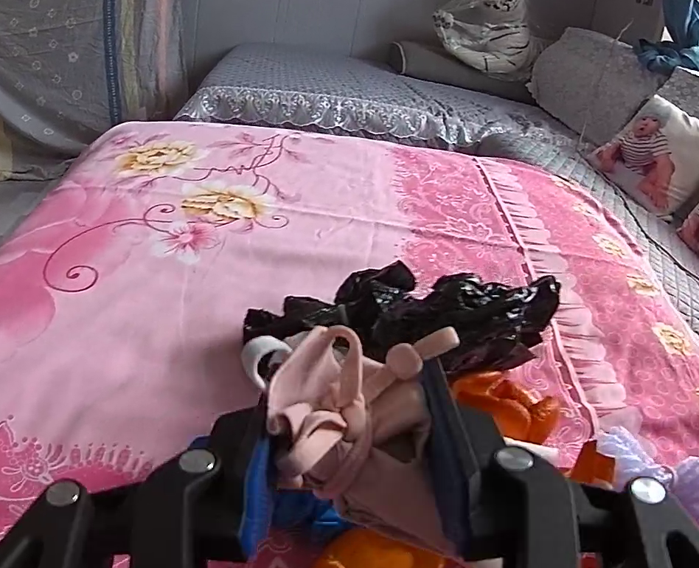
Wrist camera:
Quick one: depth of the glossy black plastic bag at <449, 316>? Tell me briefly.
That's 0.22 m.
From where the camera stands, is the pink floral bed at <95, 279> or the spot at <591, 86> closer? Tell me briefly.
The pink floral bed at <95, 279>, it seems.
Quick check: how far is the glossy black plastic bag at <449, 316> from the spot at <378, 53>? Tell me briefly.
Just about 2.24 m.
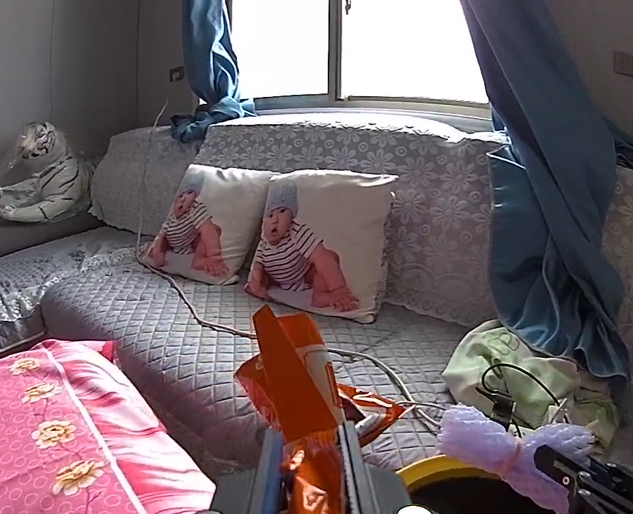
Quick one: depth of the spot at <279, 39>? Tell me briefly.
That's 1.85 m.
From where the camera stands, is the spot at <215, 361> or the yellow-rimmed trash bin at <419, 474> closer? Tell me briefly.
The yellow-rimmed trash bin at <419, 474>, it seems.
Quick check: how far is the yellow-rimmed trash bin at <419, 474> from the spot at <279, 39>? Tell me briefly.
Just about 1.98 m.
